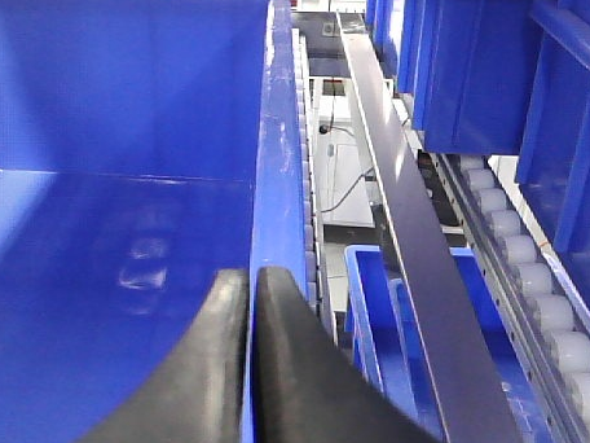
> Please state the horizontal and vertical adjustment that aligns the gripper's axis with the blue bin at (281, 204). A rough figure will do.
12 millimeters right / 32 millimeters down.
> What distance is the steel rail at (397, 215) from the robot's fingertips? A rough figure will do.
384 millimeters.
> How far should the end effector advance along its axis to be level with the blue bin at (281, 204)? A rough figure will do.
115 millimeters.
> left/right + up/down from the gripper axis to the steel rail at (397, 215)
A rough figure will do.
114 millimeters right / 148 millimeters down.
